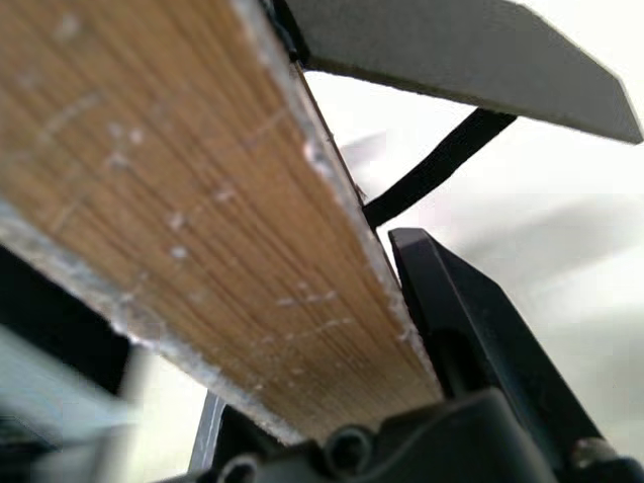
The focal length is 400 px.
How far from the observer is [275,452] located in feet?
0.207

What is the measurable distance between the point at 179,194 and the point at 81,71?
0.017m

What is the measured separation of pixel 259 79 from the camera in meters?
0.046

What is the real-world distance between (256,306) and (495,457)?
0.127 ft

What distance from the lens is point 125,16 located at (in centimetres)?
4.1

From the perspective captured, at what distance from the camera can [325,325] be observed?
67 millimetres

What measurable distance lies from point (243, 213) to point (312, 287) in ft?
0.055

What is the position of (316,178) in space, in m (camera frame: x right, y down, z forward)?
(-0.001, -0.009, 0.054)

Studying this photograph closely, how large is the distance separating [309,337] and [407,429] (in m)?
0.021

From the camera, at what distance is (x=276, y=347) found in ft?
0.222

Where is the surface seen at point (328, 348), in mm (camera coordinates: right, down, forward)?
(1, 19, 70)

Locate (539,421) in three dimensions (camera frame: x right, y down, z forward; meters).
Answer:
(0.038, 0.032, 0.070)

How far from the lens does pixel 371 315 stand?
0.223 ft

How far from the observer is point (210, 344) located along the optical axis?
6.5 centimetres

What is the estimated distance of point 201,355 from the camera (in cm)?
6.6

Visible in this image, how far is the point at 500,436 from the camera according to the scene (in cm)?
5.3

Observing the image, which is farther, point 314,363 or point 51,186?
point 314,363

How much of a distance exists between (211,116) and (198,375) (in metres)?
0.044

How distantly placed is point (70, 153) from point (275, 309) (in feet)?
0.116

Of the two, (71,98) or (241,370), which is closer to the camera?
(71,98)
